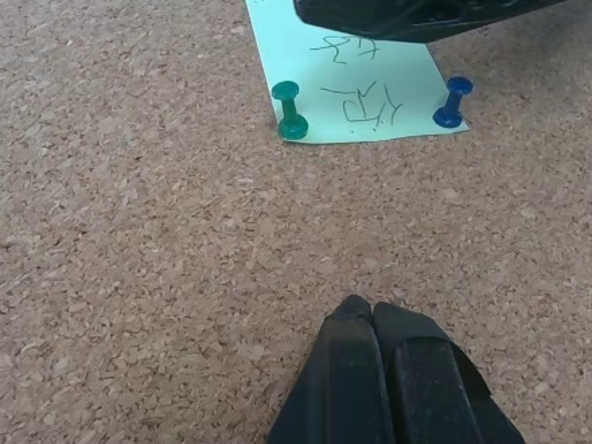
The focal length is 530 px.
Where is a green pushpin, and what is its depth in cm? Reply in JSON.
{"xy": [289, 111], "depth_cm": 13.2}
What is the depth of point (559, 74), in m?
0.161
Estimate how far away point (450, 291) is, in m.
0.114
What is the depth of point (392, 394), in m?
0.069
